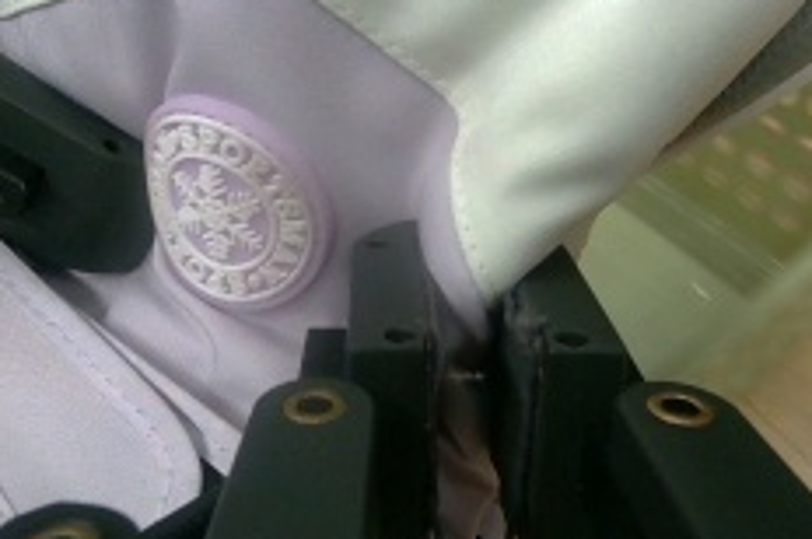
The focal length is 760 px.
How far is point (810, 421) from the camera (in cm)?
23.9
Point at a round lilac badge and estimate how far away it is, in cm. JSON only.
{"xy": [236, 204], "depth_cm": 10.1}
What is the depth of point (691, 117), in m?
0.085
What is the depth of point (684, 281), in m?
0.278
